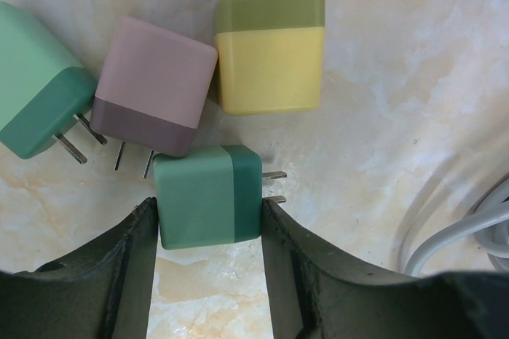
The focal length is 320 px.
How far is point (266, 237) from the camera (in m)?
0.13
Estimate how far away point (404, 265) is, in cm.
18.3
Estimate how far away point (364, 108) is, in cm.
15.5
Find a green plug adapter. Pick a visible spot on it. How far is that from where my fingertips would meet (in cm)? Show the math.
Where the fingertips would meet: at (210, 207), depth ≈ 14.9 cm
Green plug adapter: at (208, 182), depth ≈ 12.8 cm
Ahead = object depth − fingertip depth = 12.8 − 14.9 = -2.1 cm
Right of the fingertips ≈ -0.1 cm
Down from the fingertips ≈ -1.3 cm
Distance = √(ahead² + right² + down²) = √((-2.1)² + (-0.1)² + (-1.3)²) = 2.5 cm
